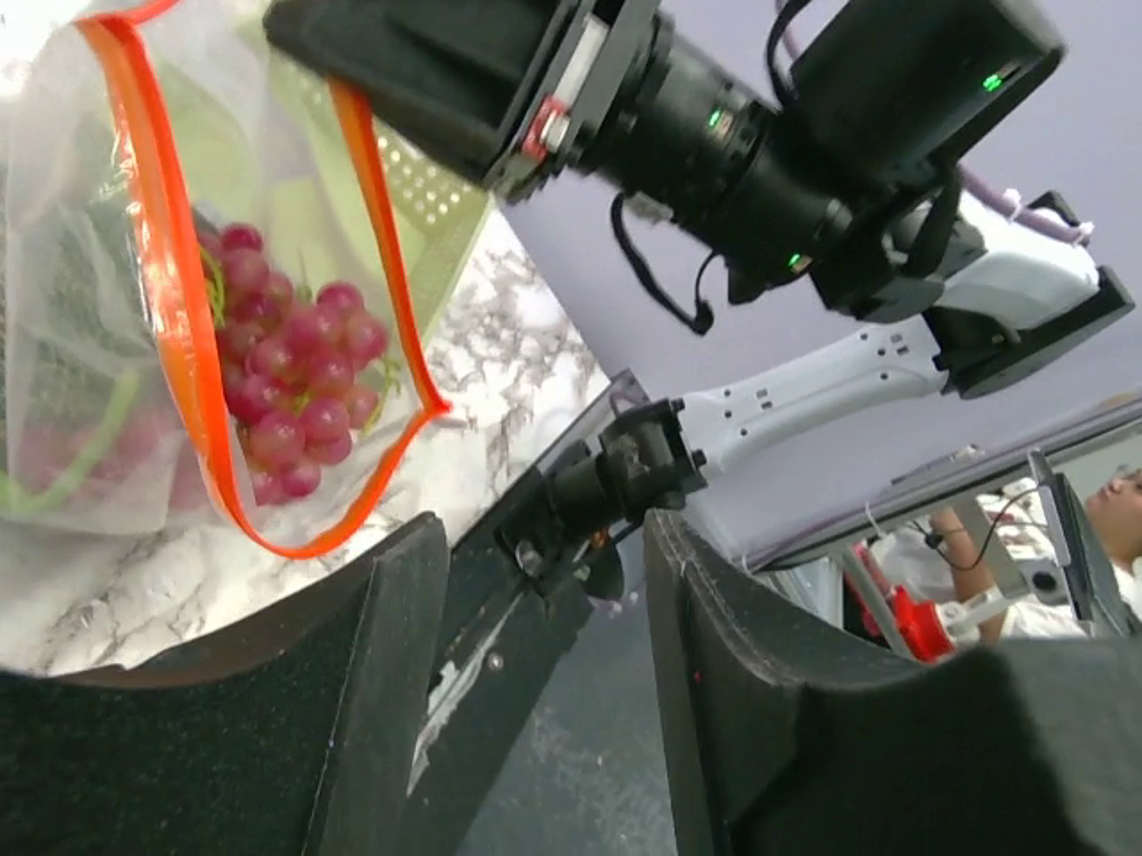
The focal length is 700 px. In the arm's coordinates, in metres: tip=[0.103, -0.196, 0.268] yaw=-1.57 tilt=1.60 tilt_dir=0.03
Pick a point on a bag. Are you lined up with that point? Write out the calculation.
Bag: pixel (256, 427)
Where the gripper would land if it went straight down: (49, 775)
Gap right in the image ~ -0.023 m, ignoring height (the point only appears right of the landing spot because of the viewpoint)
Gap up in the image ~ 0.088 m
Image right, in the arm's axes = (cos(yaw), sin(yaw)) = (cos(-1.57), sin(-1.57)) = (0.001, -1.000)
Image up, in the arm's axes = (-sin(yaw), cos(yaw)) = (1.000, 0.001)
Move = gap right * image right + gap up * image up = -0.023 * (0.001, -1.000) + 0.088 * (1.000, 0.001) = (0.088, 0.023) m
New position = tip + move = (0.103, -0.196) + (0.088, 0.023) = (0.191, -0.173) m
Length of the move = sqrt(0.088**2 + 0.023**2) = 0.091 m
Lined up (within 0.02 m)? 0.091 >= 0.02, so no
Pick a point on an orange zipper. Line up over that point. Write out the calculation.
Orange zipper: pixel (165, 236)
Where the gripper would land if it went straight down: (49, 775)
Gap right in the image ~ -0.083 m, ignoring height (the point only appears right of the landing spot because of the viewpoint)
Gap up in the image ~ 0.064 m
Image right, in the arm's axes = (cos(yaw), sin(yaw)) = (cos(-1.57), sin(-1.57)) = (0.001, -1.000)
Image up, in the arm's axes = (-sin(yaw), cos(yaw)) = (1.000, 0.001)
Move = gap right * image right + gap up * image up = -0.083 * (0.001, -1.000) + 0.064 * (1.000, 0.001) = (0.064, 0.083) m
New position = tip + move = (0.103, -0.196) + (0.064, 0.083) = (0.167, -0.113) m
Length of the move = sqrt(0.064**2 + 0.083**2) = 0.105 m
Lined up before moving (within 0.02 m)? 0.105 >= 0.02, so no
